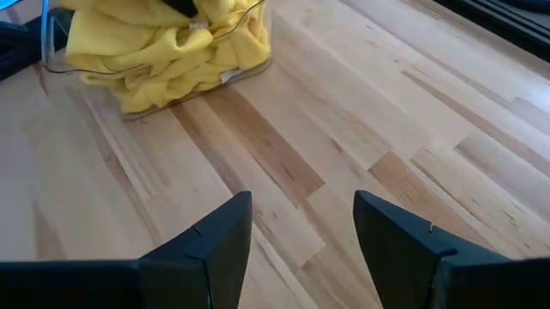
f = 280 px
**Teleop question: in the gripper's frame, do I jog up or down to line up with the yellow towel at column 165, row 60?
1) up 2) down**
1) up

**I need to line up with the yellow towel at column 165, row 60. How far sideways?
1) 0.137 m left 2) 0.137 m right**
1) 0.137 m left

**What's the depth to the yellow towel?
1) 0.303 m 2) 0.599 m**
1) 0.303 m

